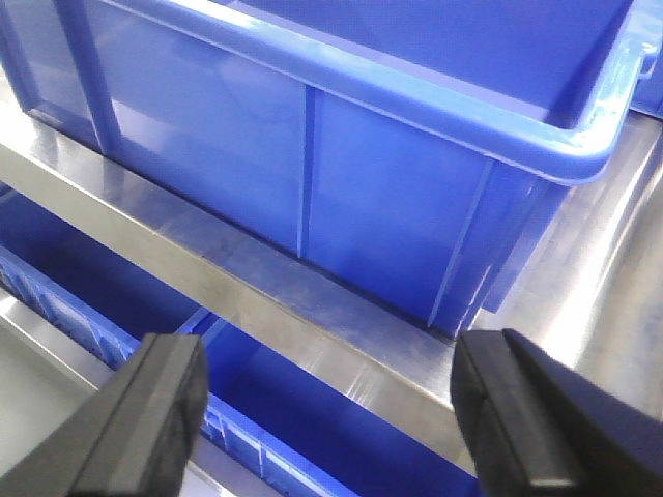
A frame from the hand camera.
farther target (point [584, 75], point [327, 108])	point [584, 75]
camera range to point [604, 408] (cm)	8.9
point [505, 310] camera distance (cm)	36.0
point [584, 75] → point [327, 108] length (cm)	33.8
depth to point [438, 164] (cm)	25.9
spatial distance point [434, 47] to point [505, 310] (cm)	32.4
